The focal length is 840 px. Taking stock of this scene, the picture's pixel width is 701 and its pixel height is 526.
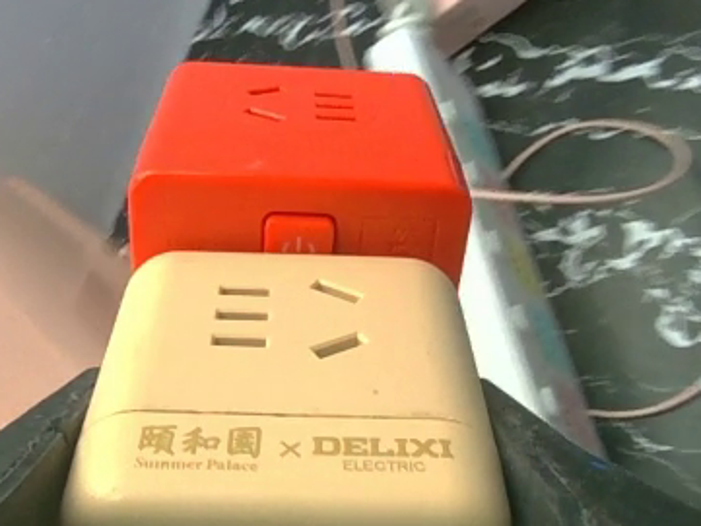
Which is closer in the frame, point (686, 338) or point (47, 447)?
point (47, 447)

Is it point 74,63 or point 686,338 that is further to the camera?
point 74,63

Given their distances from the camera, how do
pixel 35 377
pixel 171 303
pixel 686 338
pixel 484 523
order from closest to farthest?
pixel 484 523 → pixel 171 303 → pixel 35 377 → pixel 686 338

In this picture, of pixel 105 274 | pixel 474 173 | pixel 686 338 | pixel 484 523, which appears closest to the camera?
pixel 484 523

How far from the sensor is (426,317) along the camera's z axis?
127 mm

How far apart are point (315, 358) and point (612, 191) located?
0.38m

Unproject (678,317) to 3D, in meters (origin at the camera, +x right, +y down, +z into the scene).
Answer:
(0.161, 0.027, 0.421)

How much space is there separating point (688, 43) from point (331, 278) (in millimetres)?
402

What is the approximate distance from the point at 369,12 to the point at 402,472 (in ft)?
1.87

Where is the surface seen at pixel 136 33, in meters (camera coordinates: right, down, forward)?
(-0.188, -0.200, 0.732)

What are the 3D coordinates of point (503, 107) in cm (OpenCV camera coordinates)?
(9.4, -9.5, 52.8)

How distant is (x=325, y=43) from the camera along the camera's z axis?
65.0 cm

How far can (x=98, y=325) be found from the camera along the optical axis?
1.358 feet

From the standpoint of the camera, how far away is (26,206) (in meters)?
0.58

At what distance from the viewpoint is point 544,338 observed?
0.42 meters

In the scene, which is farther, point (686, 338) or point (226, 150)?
point (686, 338)

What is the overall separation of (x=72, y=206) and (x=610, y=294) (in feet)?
1.55

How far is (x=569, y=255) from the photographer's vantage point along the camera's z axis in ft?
1.53

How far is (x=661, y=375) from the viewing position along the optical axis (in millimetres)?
416

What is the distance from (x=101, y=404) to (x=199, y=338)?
0.056 ft

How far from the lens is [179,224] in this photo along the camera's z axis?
0.14 m

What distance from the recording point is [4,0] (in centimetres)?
64.5

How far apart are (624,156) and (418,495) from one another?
0.40m
